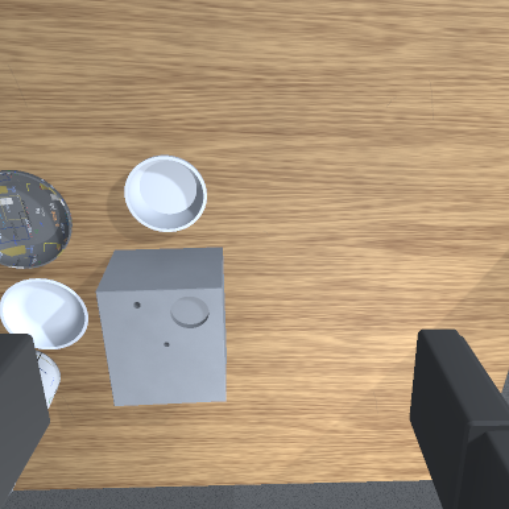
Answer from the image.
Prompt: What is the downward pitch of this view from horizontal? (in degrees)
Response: 61

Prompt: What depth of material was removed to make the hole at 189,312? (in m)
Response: 0.005

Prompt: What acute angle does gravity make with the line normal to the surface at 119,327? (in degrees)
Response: 0

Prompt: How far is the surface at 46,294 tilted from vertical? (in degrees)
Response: 90

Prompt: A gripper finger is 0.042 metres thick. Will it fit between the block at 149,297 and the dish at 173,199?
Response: No.

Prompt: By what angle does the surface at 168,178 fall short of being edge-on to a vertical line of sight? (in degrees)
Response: 90

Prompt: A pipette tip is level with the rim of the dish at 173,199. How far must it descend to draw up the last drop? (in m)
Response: 0.016

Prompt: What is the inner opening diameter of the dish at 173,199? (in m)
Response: 0.061

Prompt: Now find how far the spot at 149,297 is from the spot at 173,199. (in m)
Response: 0.086

